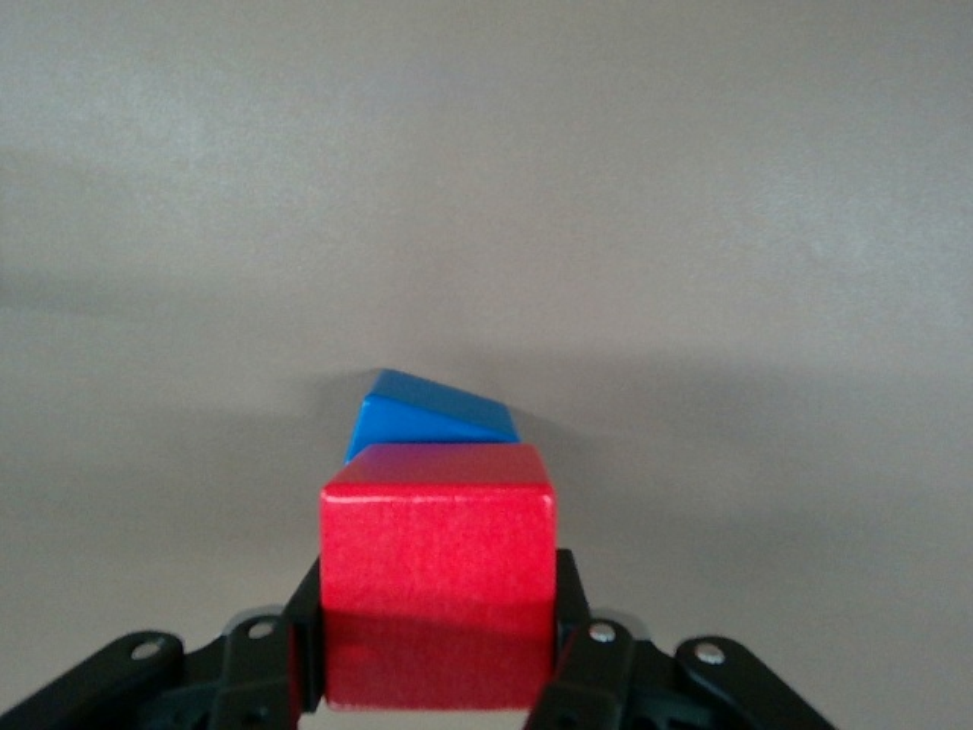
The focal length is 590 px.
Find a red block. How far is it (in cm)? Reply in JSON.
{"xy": [437, 531], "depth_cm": 12.4}
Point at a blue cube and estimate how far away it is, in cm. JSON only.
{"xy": [406, 409], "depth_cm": 17.9}
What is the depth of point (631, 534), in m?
0.235
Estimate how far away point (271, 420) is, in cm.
22.1
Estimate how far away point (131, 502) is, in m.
0.224
